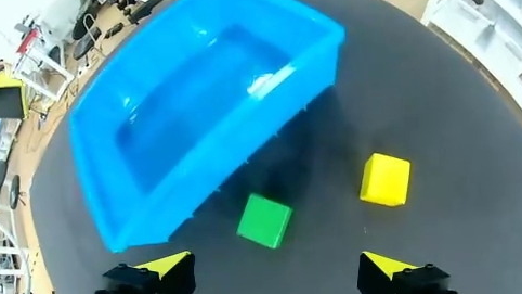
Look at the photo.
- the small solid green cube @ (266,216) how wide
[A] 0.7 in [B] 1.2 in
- B
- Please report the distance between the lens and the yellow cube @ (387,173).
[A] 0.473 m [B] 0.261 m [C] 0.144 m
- C
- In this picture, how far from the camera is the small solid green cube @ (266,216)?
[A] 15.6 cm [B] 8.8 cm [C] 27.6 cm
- A
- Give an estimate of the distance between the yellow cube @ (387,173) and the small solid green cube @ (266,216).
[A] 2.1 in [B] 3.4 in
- B
